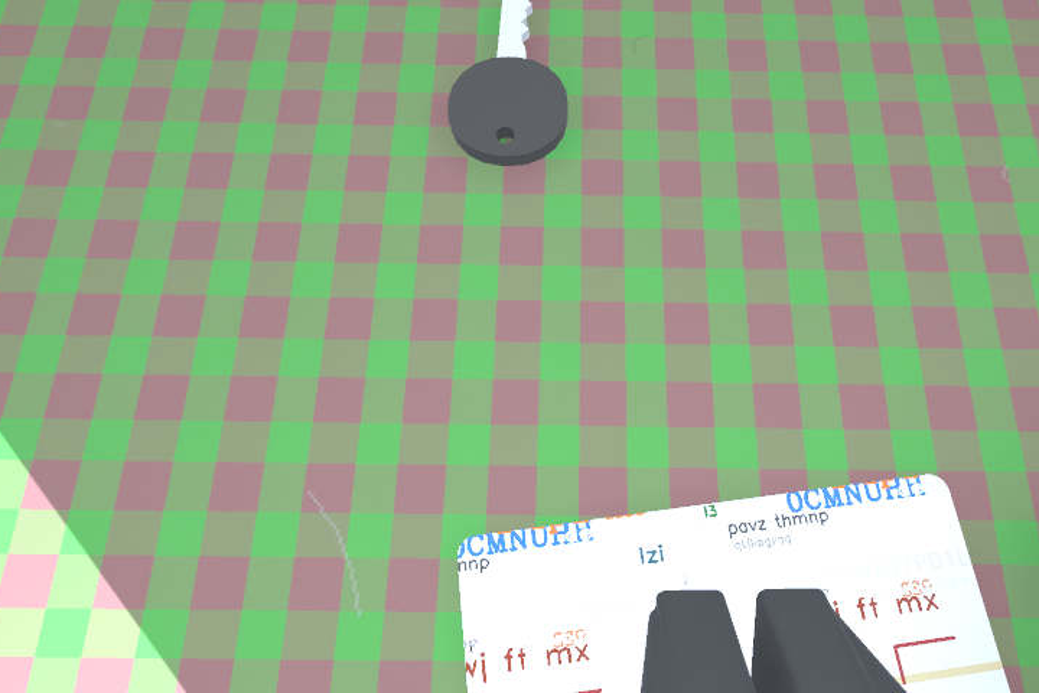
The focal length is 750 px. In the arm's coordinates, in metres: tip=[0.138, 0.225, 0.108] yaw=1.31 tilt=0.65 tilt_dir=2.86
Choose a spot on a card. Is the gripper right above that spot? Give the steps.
Card: at (827, 539)
Where the gripper would land if lowered straight down: (698, 638)
Error right in the picture ≈ 0.023 m
Error up in the picture ≈ 0.015 m
Picture right, in the arm's axes = (cos(yaw), sin(yaw)) = (cos(1.31), sin(1.31)) = (0.258, 0.966)
Picture up, in the arm's axes = (-sin(yaw), cos(yaw)) = (-0.966, 0.258)
Move = error right × picture right + error up × picture up = 0.023 × (0.258, 0.966) + 0.015 × (-0.966, 0.258) = (-0.009, 0.026) m
New position = tip + move = (0.138, 0.225) + (-0.009, 0.026) = (0.129, 0.251) m
Length of the move = √((-0.009)² + 0.026²) = 0.028 m
Lined up (within 0.02 m)? 0.028 ≥ 0.02, so no
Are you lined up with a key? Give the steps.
Key: at (508, 100)
Where the gripper would land if lowered straight down: (698, 638)
Error right in the picture ≈ -0.032 m
Error up in the picture ≈ 0.104 m
Picture right, in the arm's axes = (cos(yaw), sin(yaw)) = (cos(1.31), sin(1.31)) = (0.258, 0.966)
Picture up, in the arm's axes = (-sin(yaw), cos(yaw)) = (-0.966, 0.258)
Move = error right × picture right + error up × picture up = -0.032 × (0.258, 0.966) + 0.104 × (-0.966, 0.258) = (-0.109, -0.004) m
New position = tip + move = (0.138, 0.225) + (-0.109, -0.004) = (0.029, 0.221) m
Length of the move = √((-0.109)² + (-0.004)²) = 0.109 m
Lined up (within 0.02 m)? 0.109 ≥ 0.02, so no
